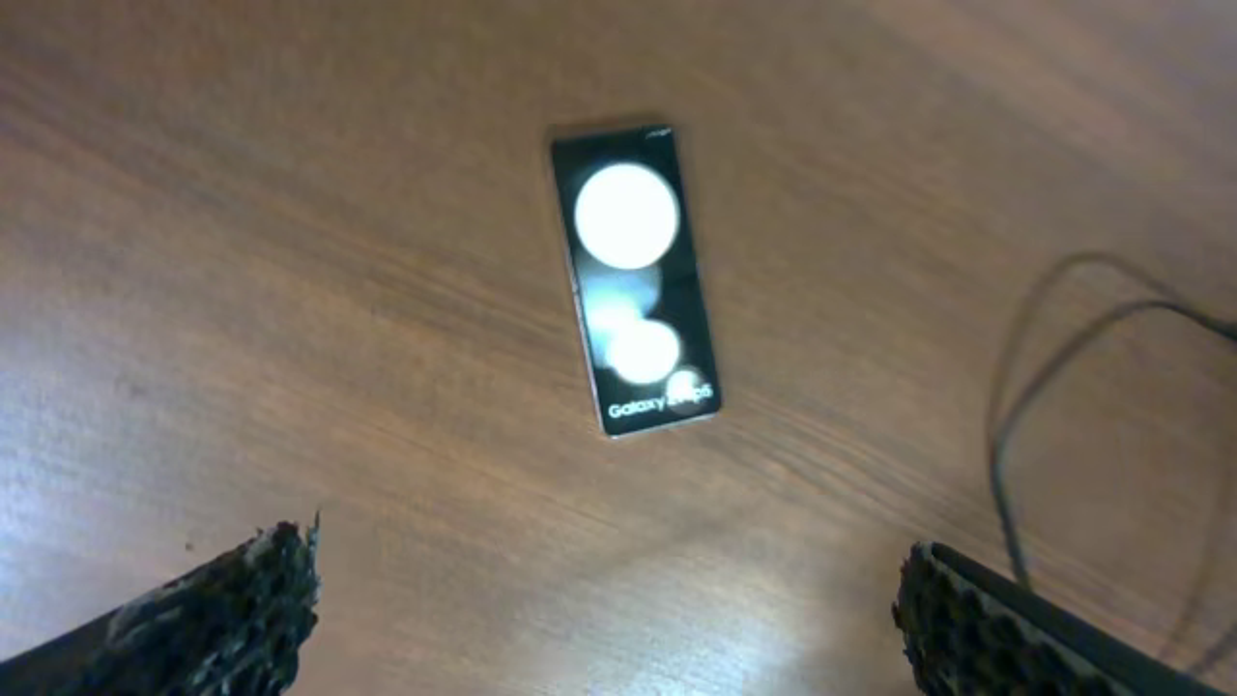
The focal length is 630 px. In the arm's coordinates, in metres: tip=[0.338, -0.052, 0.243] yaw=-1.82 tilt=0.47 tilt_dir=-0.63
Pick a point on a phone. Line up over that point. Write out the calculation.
Phone: at (638, 292)
Going straight down, the gripper lands at: (531, 399)
Error right in the picture ≈ 0.058 m
Error up in the picture ≈ 0.059 m
Picture right, in the arm's axes = (cos(yaw), sin(yaw)) = (cos(-1.82), sin(-1.82)) = (-0.247, -0.969)
Picture up, in the arm's axes = (-sin(yaw), cos(yaw)) = (0.969, -0.247)
Move = error right * picture right + error up * picture up = 0.058 * (-0.247, -0.969) + 0.059 * (0.969, -0.247) = (0.043, -0.071) m
New position = tip + move = (0.338, -0.052) + (0.043, -0.071) = (0.381, -0.123) m
Distance to move = sqrt(0.043^2 + (-0.071)^2) = 0.083 m
Lined up before the move (within 0.02 m)? 0.083 >= 0.02, so no
